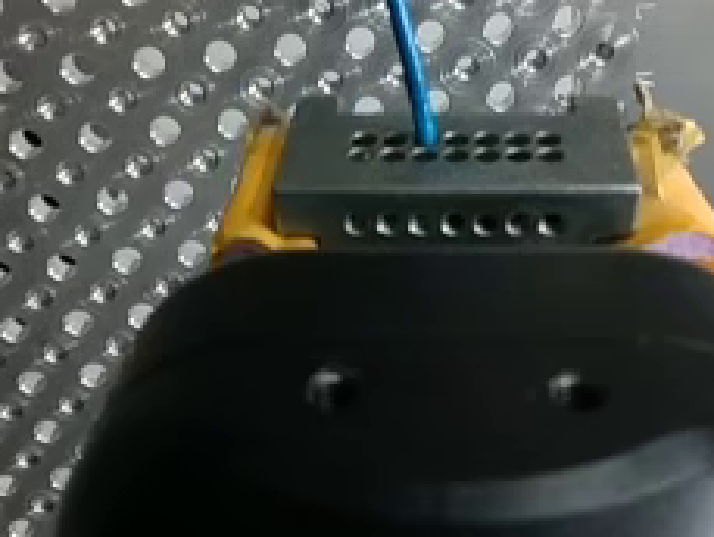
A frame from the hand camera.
Depth estimate for the spot at [210, 198], please. Use a full sentence.
Seen from the camera, the spot at [210, 198] lies at a depth of 11.5 inches.
I'm trying to tell which is farther from the camera, the spot at [104, 394] or the spot at [241, 101]. Use a full sentence.
Looking at the spot at [104, 394] and the spot at [241, 101], the one further back is the spot at [104, 394].
In three-dimensional space, how far apart are the spot at [210, 198] and the spot at [381, 201]? Use a full sentence.
The vector from the spot at [210, 198] to the spot at [381, 201] has a length of 6.9 inches.
Is the separation between the spot at [547, 79] and the camera under 5 inches? Return a boolean.
False
Please estimate how far the spot at [104, 394] lies from the spot at [241, 101]. Use a full sentence.
In the real scene, the spot at [104, 394] and the spot at [241, 101] are separated by 4.5 inches, point to point.
I want to know how far the spot at [646, 101] is from the camera. Use a full sentence.
The spot at [646, 101] sits 10.6 inches from the camera.
